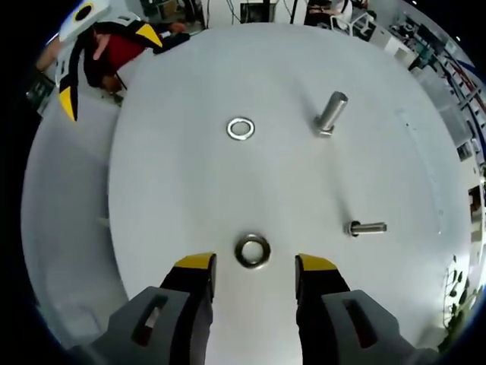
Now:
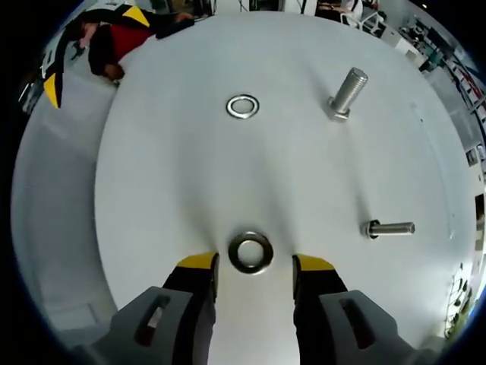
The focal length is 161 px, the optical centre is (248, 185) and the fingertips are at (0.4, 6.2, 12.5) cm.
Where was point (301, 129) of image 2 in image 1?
[291, 147]
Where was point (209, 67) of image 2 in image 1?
[207, 87]
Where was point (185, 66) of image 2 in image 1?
[185, 85]
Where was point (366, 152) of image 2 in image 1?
[349, 162]
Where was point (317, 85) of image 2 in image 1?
[305, 103]
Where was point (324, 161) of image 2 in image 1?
[310, 174]
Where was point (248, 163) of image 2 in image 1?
[246, 178]
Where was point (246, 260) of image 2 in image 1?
[249, 257]
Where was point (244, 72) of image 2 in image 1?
[239, 93]
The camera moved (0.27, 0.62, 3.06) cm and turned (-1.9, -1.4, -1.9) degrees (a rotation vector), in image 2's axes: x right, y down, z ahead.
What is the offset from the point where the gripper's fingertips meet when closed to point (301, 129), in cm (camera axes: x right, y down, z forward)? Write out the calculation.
Same point in image 1: (291, 147)
Lens distortion: too large to triangulate
Depth by eye ≈ 14.8 cm
Right of the camera ≈ 5.3 cm
Down from the camera ≈ -5.6 cm
From the fingertips = (right, down, depth) − fingertips = (5.3, -5.6, 14.8) − (0.4, 6.2, 12.5) = (4.9, -11.8, 2.3) cm
Between the fingers? no
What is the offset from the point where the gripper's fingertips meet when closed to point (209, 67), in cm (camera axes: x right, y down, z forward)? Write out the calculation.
Same point in image 1: (207, 87)
Lens distortion: too large to triangulate
Depth by eye ≈ 17.7 cm
Right of the camera ≈ -5.6 cm
Down from the camera ≈ -16.6 cm
From the fingertips = (right, down, depth) − fingertips = (-5.6, -16.6, 17.7) − (0.4, 6.2, 12.5) = (-6.0, -22.8, 5.2) cm
Between the fingers? no
